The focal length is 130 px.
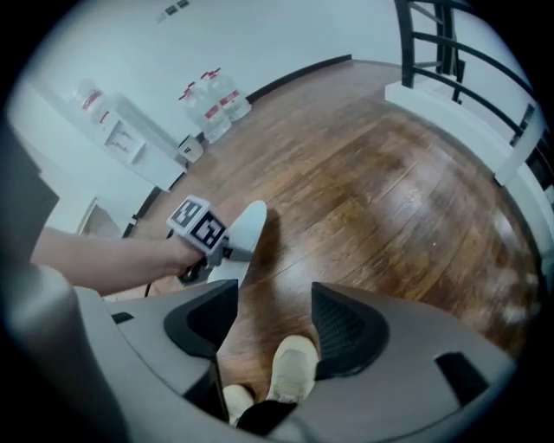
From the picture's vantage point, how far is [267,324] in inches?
12.33

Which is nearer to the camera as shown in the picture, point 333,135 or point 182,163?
point 333,135

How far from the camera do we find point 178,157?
3.552ft

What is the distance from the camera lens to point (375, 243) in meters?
0.30

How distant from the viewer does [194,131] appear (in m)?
1.19

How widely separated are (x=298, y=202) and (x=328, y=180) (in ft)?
0.44

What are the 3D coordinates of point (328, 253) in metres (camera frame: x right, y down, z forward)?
(0.140, 0.096, 0.335)

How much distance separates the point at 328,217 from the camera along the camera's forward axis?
378 mm

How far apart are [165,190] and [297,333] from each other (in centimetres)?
153.3

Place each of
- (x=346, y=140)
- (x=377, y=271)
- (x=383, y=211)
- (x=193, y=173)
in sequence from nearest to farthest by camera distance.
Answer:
(x=377, y=271), (x=383, y=211), (x=346, y=140), (x=193, y=173)

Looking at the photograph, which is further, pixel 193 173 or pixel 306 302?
pixel 193 173

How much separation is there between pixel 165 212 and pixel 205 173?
518 millimetres

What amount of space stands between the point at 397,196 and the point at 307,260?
1.102ft

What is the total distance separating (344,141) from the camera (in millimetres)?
473

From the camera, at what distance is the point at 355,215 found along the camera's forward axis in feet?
1.14

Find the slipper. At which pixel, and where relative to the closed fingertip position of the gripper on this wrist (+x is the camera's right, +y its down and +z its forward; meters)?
(245,234), offset (-0.083, -0.009, 0.260)

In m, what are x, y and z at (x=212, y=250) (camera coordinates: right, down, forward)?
(-0.117, 0.058, 0.220)

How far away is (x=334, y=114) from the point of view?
1.887 ft
